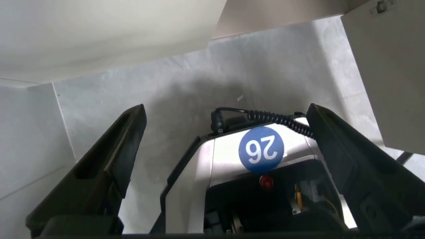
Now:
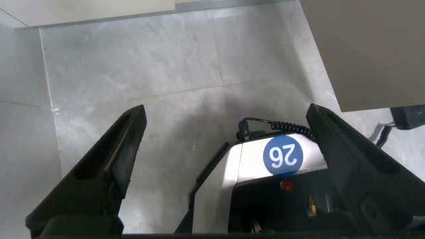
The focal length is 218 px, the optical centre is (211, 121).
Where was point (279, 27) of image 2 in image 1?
[312, 50]
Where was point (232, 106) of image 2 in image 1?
hidden
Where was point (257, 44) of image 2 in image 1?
[288, 71]
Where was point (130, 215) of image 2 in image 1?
out of view
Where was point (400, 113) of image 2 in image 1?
out of view
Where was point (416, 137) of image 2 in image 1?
out of view
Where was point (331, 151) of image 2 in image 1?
on the gripper
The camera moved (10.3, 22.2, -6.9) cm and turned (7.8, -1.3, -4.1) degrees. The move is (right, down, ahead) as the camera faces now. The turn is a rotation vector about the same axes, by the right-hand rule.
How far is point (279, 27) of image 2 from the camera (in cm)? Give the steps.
In image 1: (312, 50)
Lens distortion: small
With the camera's turn undone = (312, 50) rotated by (-7.8, 1.3, 4.1) degrees = (318, 88)
Shift in y = 88 − 27 = 61 px
Pixels from centre = 88 − 121 = -33 px
Depth = (focal length × move down − pixels from centre × move ahead) / shift = (218 × 22.2 − (-33) × (-6.9)) / 61 = (4839.6 − 227.7) / 61 = 4611.9 / 61 = 75.6 cm
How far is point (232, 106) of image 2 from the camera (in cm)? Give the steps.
In image 1: hidden, so can't triangulate
Estimated depth ≈ 73.1 cm
